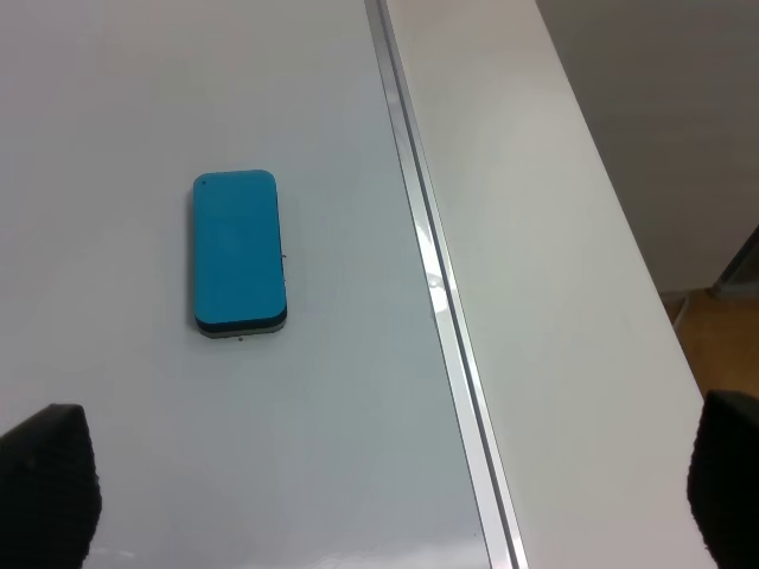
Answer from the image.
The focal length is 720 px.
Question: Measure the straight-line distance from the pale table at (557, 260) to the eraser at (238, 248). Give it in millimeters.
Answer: About 203 mm apart.

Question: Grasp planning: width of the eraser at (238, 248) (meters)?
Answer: Best guess: 0.051 m.

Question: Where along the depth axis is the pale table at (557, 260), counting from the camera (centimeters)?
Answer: That's 46.9 cm.

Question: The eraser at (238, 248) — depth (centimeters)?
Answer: The eraser at (238, 248) sits about 42.8 cm away.

